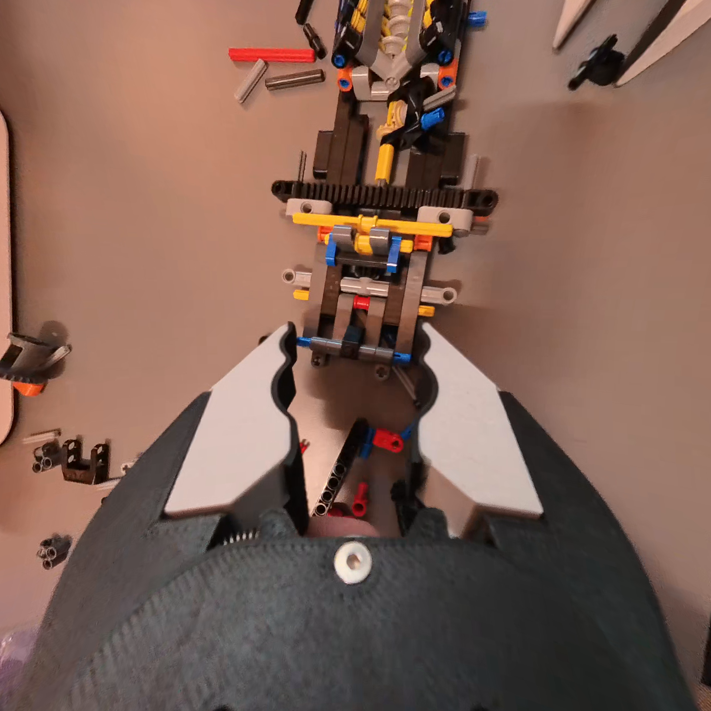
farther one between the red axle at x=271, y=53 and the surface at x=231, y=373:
the red axle at x=271, y=53
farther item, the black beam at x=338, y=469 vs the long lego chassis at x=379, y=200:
the black beam
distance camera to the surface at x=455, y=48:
5.1 inches
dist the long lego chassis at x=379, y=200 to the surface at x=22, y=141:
9.1 inches
